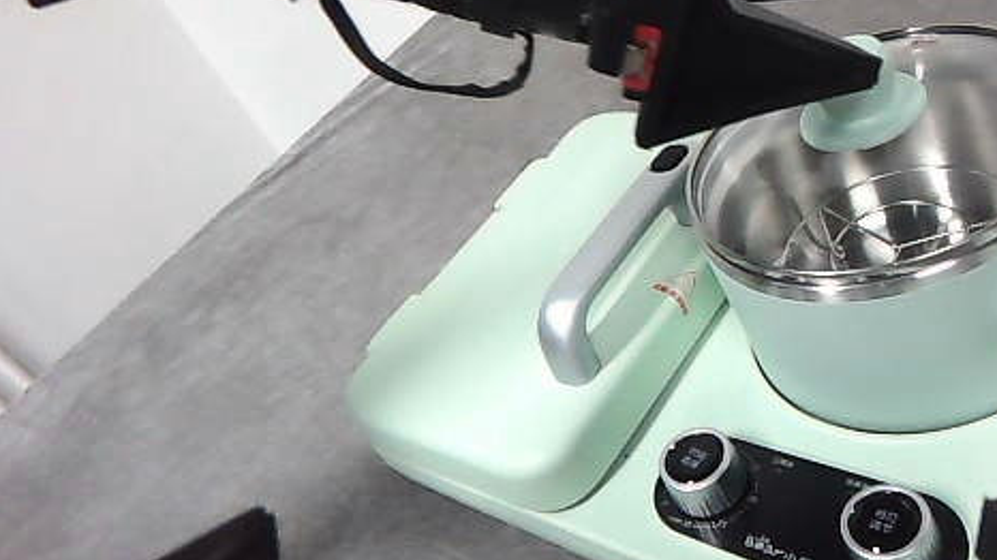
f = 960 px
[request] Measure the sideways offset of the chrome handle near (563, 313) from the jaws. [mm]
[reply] Left by 29 millimeters
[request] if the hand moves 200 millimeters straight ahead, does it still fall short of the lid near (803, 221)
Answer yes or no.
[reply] Yes
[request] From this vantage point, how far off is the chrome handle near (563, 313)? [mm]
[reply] 434 millimeters
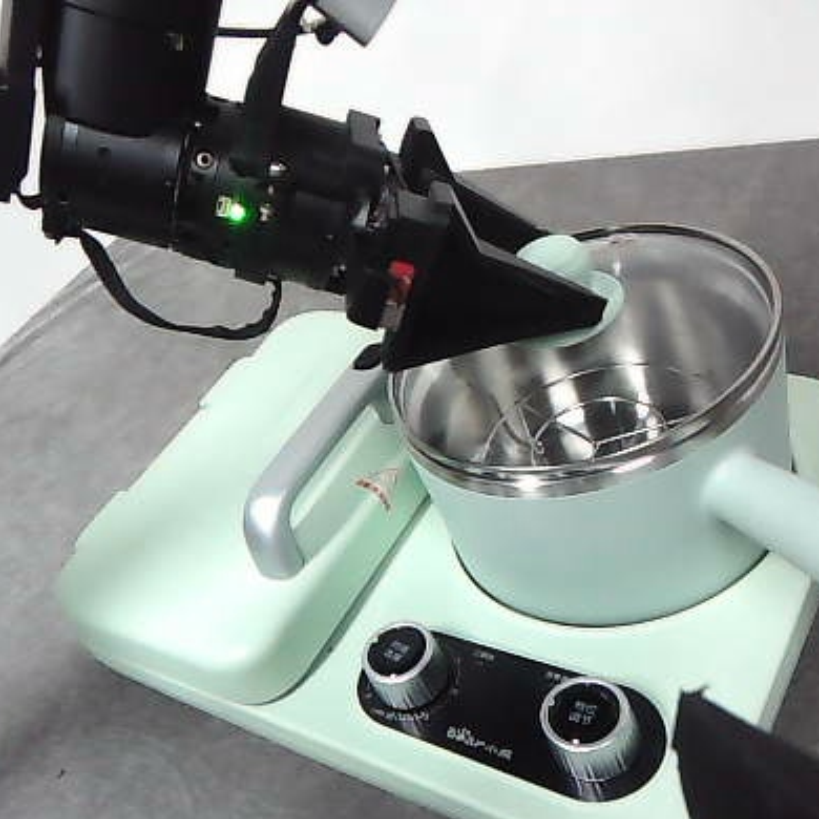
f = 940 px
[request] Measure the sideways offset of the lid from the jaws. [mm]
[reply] Right by 94 millimeters
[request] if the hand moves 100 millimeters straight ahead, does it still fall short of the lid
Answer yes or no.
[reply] Yes
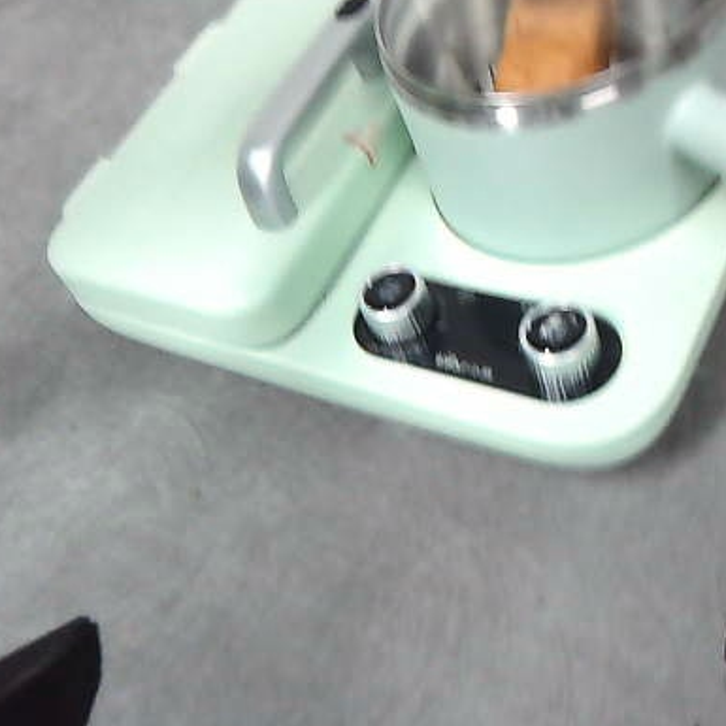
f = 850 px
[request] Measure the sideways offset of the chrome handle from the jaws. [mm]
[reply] Left by 34 millimeters
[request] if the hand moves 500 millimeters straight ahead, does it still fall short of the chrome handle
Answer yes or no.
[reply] No
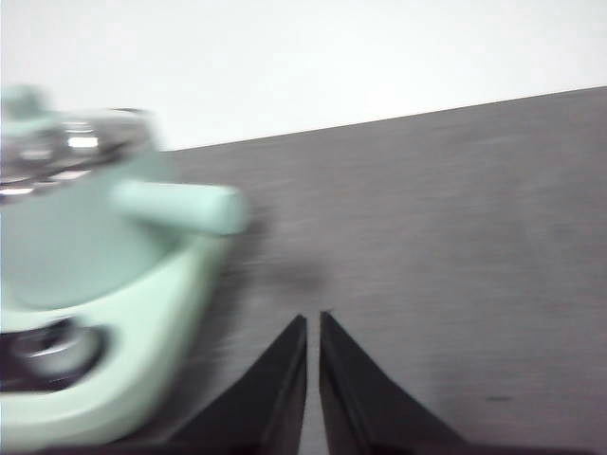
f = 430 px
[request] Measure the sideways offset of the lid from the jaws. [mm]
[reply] Left by 177 millimeters
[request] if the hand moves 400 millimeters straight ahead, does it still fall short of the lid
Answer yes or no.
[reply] No
